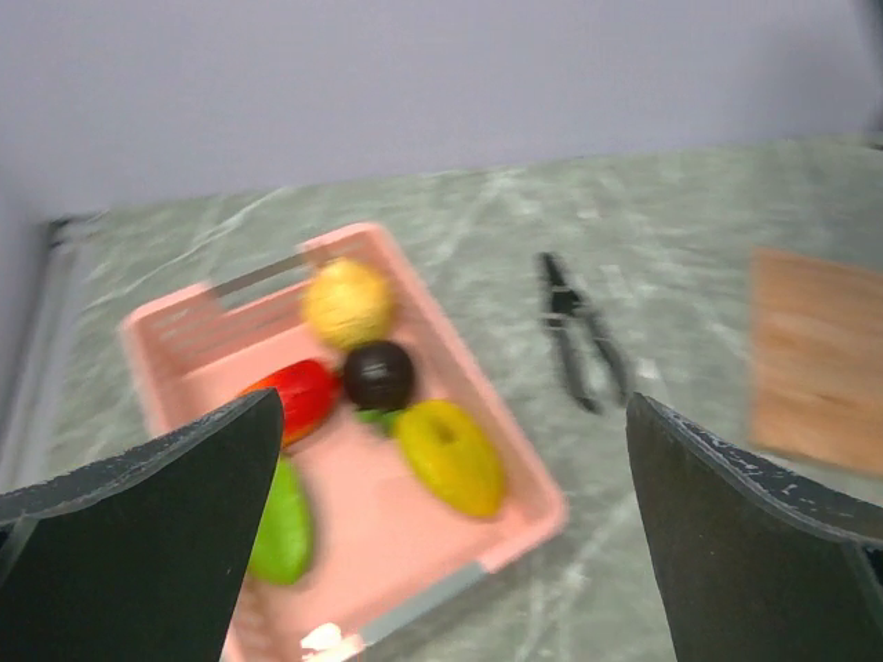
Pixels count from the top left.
What side-to-side motion aligns the claw with the pink basket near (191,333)? Answer in a sentence.
To be in line with the pink basket, the fingertips should slide 226 mm to the left.
Is the yellow fruit positioned to the left or right of the gripper in this frame? Answer in a sentence.
Relative to my fingers, the yellow fruit is on my left.
Would you say the lemon is left or right of the gripper? Answer in a sentence.
Measured against the claw, the lemon lies left.
